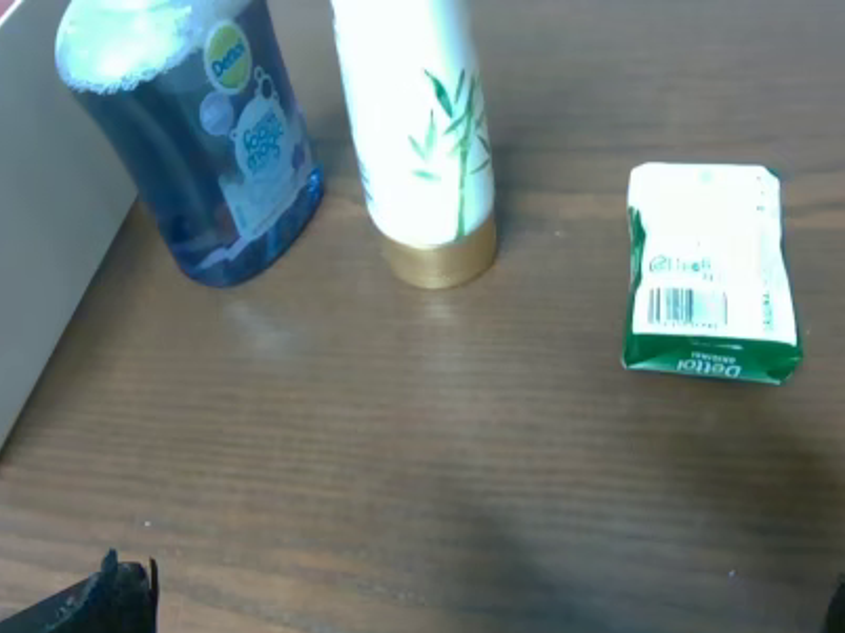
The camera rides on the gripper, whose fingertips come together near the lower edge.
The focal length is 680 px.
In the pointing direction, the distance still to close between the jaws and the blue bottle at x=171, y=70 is 6 inches.
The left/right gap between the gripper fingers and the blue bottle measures 4 inches to the left.
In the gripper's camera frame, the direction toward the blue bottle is up.
